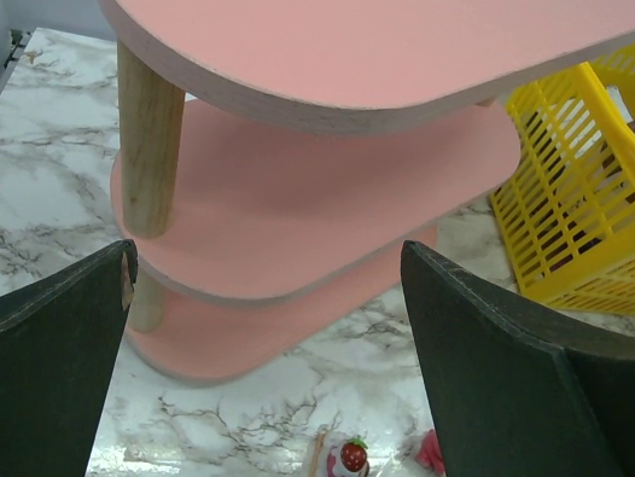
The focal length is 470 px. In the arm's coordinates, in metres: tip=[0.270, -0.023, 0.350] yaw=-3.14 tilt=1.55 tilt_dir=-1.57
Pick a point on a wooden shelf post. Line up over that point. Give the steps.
Wooden shelf post: at (151, 103)
Where the gripper would land: (183, 453)
Gap right in the picture ~ -0.050 m
Gap up in the picture ~ 0.085 m
Picture right, in the arm's axes = (cos(yaw), sin(yaw)) = (cos(-3.14), sin(-3.14)) = (-1.000, -0.002)
Picture up, in the arm's axes = (-sin(yaw), cos(yaw)) = (0.002, -1.000)
Move = gap right * picture right + gap up * picture up = -0.050 * (-1.000, -0.002) + 0.085 * (0.002, -1.000) = (0.050, -0.085) m
New position = tip + move = (0.270, -0.023) + (0.050, -0.085) = (0.320, -0.108) m
Distance to move = sqrt(0.050**2 + (-0.085)**2) = 0.099 m
Lined up before the move (within 0.02 m)? 0.099 >= 0.02, so no
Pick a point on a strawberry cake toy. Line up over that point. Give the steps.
Strawberry cake toy: at (338, 455)
Where the gripper would land: (183, 453)
Gap right in the picture ~ 0.121 m
Gap up in the picture ~ -0.006 m
Picture right, in the arm's axes = (cos(yaw), sin(yaw)) = (cos(-3.14), sin(-3.14)) = (-1.000, -0.002)
Picture up, in the arm's axes = (-sin(yaw), cos(yaw)) = (0.002, -1.000)
Move = gap right * picture right + gap up * picture up = 0.121 * (-1.000, -0.002) + (-0.006) * (0.002, -1.000) = (-0.121, 0.006) m
New position = tip + move = (0.270, -0.023) + (-0.121, 0.006) = (0.149, -0.017) m
Distance to move = sqrt((-0.121)**2 + 0.006**2) = 0.121 m
Lined up before the move (within 0.02 m)? 0.121 >= 0.02, so no
